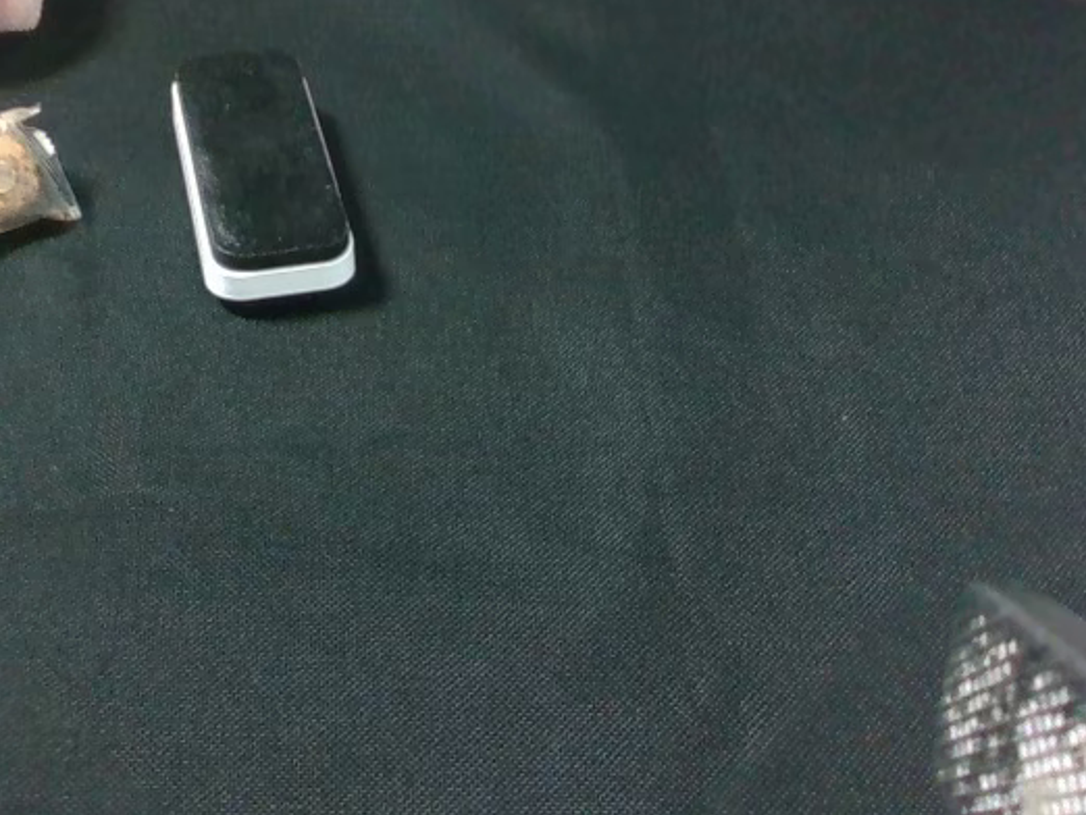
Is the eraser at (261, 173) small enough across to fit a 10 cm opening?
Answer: yes
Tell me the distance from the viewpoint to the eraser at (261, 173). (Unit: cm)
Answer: 50.2 cm
